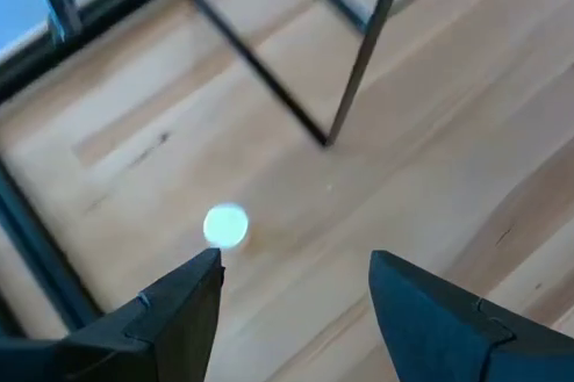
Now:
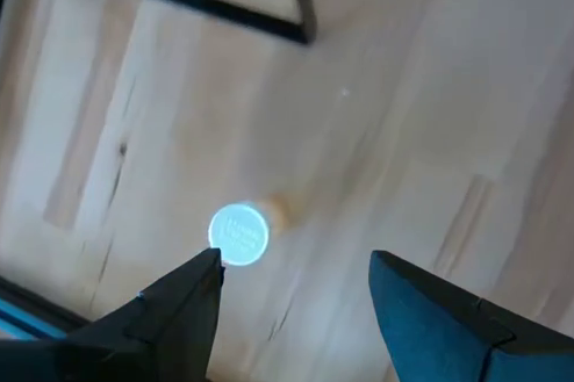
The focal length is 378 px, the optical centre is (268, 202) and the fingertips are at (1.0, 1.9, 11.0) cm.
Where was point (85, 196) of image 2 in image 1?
[114, 153]
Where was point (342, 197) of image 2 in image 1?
[292, 250]
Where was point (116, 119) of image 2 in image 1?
[171, 118]
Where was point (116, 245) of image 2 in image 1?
[115, 198]
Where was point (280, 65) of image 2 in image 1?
[298, 151]
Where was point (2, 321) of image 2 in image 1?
out of view
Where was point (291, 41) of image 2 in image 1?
[315, 140]
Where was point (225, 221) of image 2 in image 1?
[222, 213]
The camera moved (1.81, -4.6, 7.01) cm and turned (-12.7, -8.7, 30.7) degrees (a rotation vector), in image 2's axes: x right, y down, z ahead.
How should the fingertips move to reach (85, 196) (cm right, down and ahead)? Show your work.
Match in image 1: (114, 153)
Lens distortion: small
With the camera's turn undone = (114, 153) rotated by (12.7, 8.7, -30.7) degrees = (147, 144)
Disparity in x = 147 - 85 = 62 px
Pixels from centre = 147 - 268 = -121 px
Depth = (focal length × move right - pixels from centre × move ahead) / disparity = (378 × 1.81 - (-121) × 7.01) / 62 = (684.18 - (-848.21)) / 62 = 1532.39 / 62 = 24.7 cm
Right of the camera = (x - centre x) × depth / focal length = (85 - 268) × 24.7 / 378 = -12.0 cm
Down from the camera = (y - centre y) × depth / focal length = (196 - 202) × 24.7 / 378 = -0.4 cm
From the fingertips = (right, down, depth) - fingertips = (-12.0, -0.4, 24.7) - (1.0, 1.9, 11.0) = (-13.0, -2.3, 13.7) cm
Would the fingertips close on that exact spot? no
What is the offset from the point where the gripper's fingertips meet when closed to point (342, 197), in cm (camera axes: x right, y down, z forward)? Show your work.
Match in image 1: (292, 250)
Lens distortion: small
With the camera's turn undone = (292, 250) rotated by (12.7, 8.7, -30.7) degrees = (348, 135)
Disparity in y = 135 - 197 = -62 px
Pixels from centre = 135 - 202 = -67 px
Depth = (focal length × move down - pixels from centre × move ahead) / disparity = (378 × (-4.6) - (-67) × 7.01) / (-62) = (-1738.8 - (-469.67)) / (-62) = -1269.13 / (-62) = 20.5 cm
Right of the camera = (x - centre x) × depth / focal length = (342 - 268) × 20.5 / 378 = 4.0 cm
Down from the camera = (y - centre y) × depth / focal length = (197 - 202) × 20.5 / 378 = -0.3 cm
From the fingertips = (right, down, depth) - fingertips = (4.0, -0.3, 20.5) - (1.0, 1.9, 11.0) = (3.0, -2.2, 9.5) cm
Would the fingertips close on that exact spot? no
